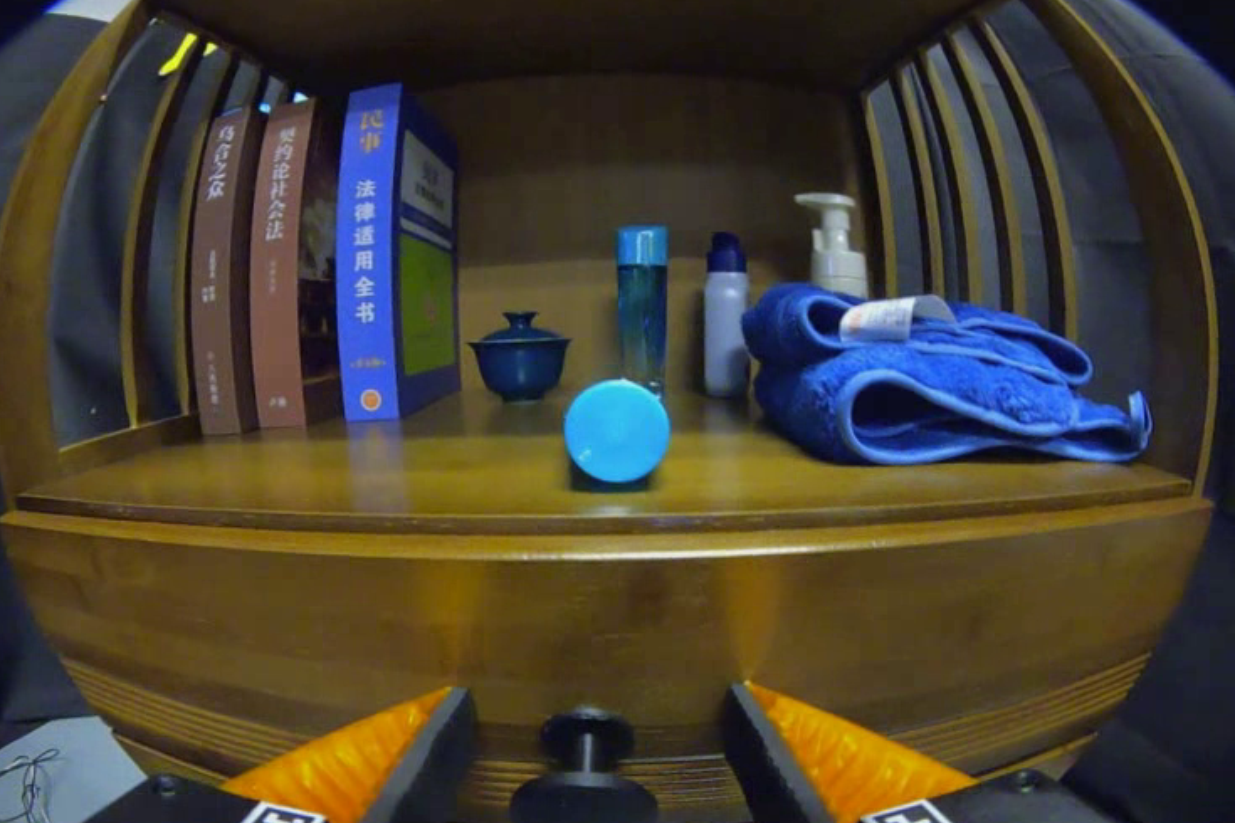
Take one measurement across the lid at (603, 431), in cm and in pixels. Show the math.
Real size: about 3.2 cm
Edge pixels: (565, 431), (669, 431)
Size in pixels = 669 - 565 = 104 px
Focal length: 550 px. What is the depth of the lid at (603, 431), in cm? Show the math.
Depth = focal length * real size / size in pixels = 550 * 3.2 / 104 = 16.9 cm
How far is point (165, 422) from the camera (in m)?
0.257
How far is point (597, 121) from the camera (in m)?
0.406
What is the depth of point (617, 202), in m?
0.432
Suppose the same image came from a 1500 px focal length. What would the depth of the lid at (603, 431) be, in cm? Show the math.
Depth = focal length * real size / size in pixels = 1500 * 3.2 / 104 = 46.2 cm
